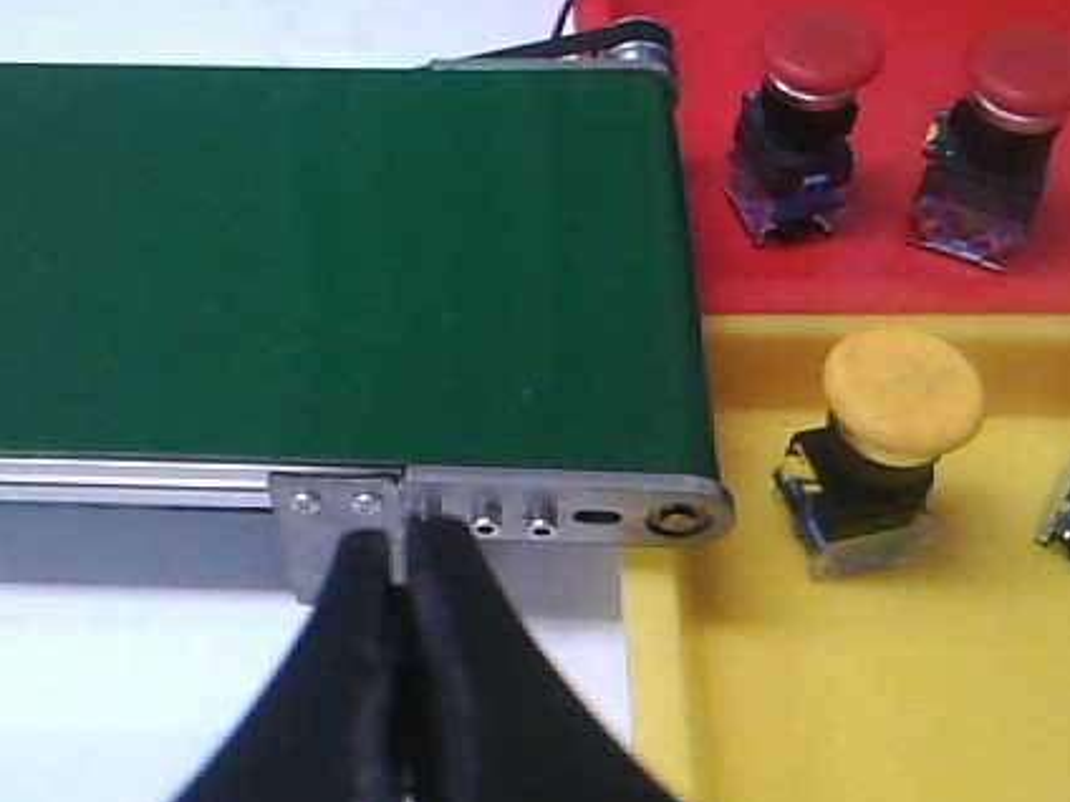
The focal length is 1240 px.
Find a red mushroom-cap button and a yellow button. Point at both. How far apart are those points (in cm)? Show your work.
Red mushroom-cap button: pixel (818, 49), depth ~ 38.3 cm
Yellow button: pixel (902, 389), depth ~ 30.5 cm
Difference in the image plane ~ 9.8 cm
Depth difference = 38.3 - 30.5 = 7.8 cm
Distance = sqrt(difference in the image plane**2 + depth difference**2) = sqrt(9.8**2 + 7.8**2) = 12.5 cm
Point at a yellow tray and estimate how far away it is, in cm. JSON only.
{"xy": [965, 730], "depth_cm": 32.5}
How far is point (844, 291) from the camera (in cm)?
41.1
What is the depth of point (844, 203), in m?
0.42
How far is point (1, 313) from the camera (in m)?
0.34
